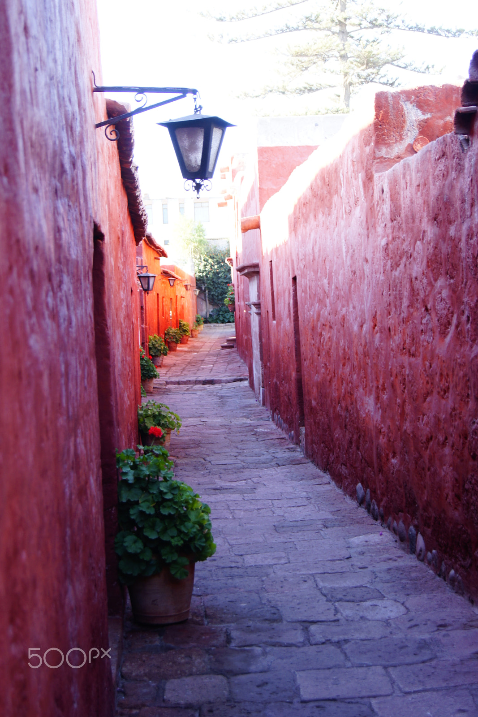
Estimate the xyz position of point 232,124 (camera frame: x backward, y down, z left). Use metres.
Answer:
(-4.82, -1.62, 0.04)

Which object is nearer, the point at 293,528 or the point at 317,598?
the point at 317,598

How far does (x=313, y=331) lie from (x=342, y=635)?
489 cm

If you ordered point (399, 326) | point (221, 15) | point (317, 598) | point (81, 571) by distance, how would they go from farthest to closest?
1. point (221, 15)
2. point (399, 326)
3. point (317, 598)
4. point (81, 571)

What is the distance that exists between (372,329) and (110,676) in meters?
3.62

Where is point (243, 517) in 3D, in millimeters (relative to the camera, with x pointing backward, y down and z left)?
(-6188, 1420, -40)

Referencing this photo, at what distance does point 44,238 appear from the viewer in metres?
1.98

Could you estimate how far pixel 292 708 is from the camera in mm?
3008

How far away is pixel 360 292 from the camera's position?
6.04m

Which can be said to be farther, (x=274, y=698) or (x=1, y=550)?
(x=274, y=698)

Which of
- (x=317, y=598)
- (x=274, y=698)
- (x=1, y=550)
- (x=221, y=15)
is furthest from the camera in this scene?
(x=221, y=15)

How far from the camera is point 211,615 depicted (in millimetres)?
4055

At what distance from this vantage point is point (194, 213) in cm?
5447

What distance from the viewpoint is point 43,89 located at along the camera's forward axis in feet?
6.93

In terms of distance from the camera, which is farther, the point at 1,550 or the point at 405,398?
the point at 405,398

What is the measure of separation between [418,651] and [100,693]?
164cm

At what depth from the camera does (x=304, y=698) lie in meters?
3.08

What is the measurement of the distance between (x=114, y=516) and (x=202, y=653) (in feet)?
2.95

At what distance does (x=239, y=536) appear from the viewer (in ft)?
18.5

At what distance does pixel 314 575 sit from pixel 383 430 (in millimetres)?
1418

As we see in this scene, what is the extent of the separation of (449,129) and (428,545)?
321 cm

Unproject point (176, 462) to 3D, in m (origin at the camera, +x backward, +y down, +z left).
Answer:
(-8.76, 1.31, 0.79)

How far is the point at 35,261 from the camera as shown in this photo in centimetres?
183
